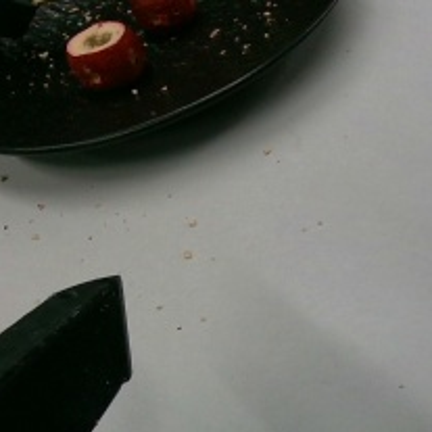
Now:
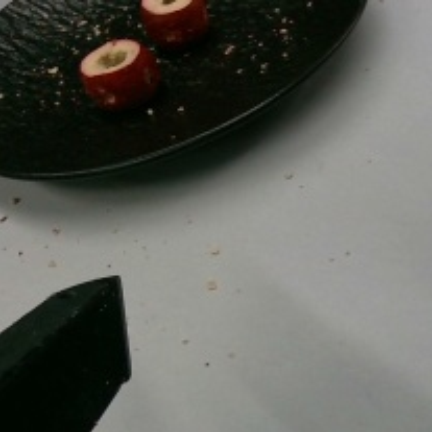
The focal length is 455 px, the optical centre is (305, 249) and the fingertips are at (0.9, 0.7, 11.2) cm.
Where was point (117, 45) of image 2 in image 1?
[103, 26]
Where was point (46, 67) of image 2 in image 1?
[37, 52]
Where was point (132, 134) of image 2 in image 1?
[116, 112]
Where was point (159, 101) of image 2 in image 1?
[144, 82]
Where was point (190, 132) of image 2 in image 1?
[170, 107]
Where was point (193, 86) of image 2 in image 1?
[177, 67]
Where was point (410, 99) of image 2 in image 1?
[388, 77]
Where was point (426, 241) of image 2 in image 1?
[399, 211]
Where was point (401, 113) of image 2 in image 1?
[379, 91]
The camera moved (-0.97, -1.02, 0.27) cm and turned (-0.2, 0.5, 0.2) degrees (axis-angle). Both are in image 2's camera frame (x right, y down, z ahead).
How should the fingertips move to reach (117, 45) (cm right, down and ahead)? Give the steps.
Match in image 1: (103, 26)
Lens distortion: small
Without the rotation = (103, 26) rotated by (0.2, -0.5, -0.2) degrees = (97, 24)
Parallax in y = 24 - 45 = -21 px
Pixels from centre = 24 - 249 = -225 px
Depth = (focal length * move down - pixels from centre * move ahead) / parallax = (455 * (-1.02) - (-225) * 0.27) / (-21) = (-464.1 - (-60.75)) / (-21) = -403.35 / (-21) = 19.2 cm
Right of the camera = (x - centre x) * depth / focal length = (117 - 305) * 19.2 / 455 = -7.9 cm
Down from the camera = (y - centre y) * depth / focal length = (45 - 249) * 19.2 / 455 = -8.6 cm
From the fingertips = (right, down, depth) - fingertips = (-7.9, -8.6, 19.2) - (0.9, 0.7, 11.2) = (-8.8, -9.3, 8.0) cm
Between the fingers? no
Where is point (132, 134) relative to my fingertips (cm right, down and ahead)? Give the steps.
Match in image 1: (116, 112)
Lens distortion: small
Without the rotation = (116, 112) rotated by (0.2, -0.5, -0.2) degrees = (111, 110)
Parallax in y = 110 - 134 = -24 px
Pixels from centre = 110 - 249 = -139 px
Depth = (focal length * move down - pixels from centre * move ahead) / parallax = (455 * (-1.02) - (-139) * 0.27) / (-24) = (-464.1 - (-37.53)) / (-24) = -426.57 / (-24) = 17.8 cm
Right of the camera = (x - centre x) * depth / focal length = (132 - 305) * 17.8 / 455 = -6.8 cm
Down from the camera = (y - centre y) * depth / focal length = (134 - 249) * 17.8 / 455 = -4.5 cm
From the fingertips = (right, down, depth) - fingertips = (-6.8, -4.5, 17.8) - (0.9, 0.7, 11.2) = (-7.7, -5.2, 6.6) cm
Between the fingers? no
